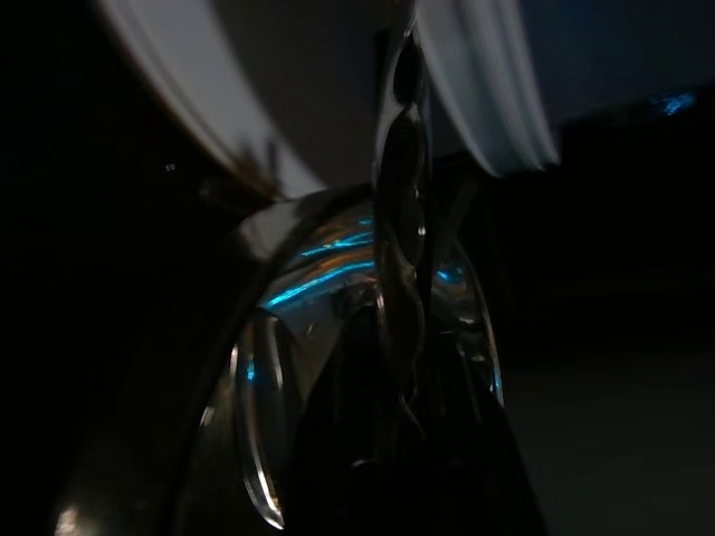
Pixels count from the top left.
Question: The surface at (x=336, y=354): less than 18 cm from camera? True or false?
Answer: true

Question: Where along the depth axis is the surface at (x=387, y=348), counting from the camera in cm?
Answer: roughly 7.8 cm

Question: Find the real distance, not the image one, between the surface at (x=336, y=354) and the surface at (x=419, y=428). Answer in cm.
Answer: roughly 1.9 cm

Question: How far is it from the surface at (x=498, y=408) over to the surface at (x=387, y=348) in cm?
Answer: roughly 2.1 cm

Question: How far from the camera would you say the surface at (x=498, y=408) is in cm?
Answer: roughly 7.4 cm

Question: Range to the surface at (x=419, y=428) in cm?
Answer: roughly 7.2 cm

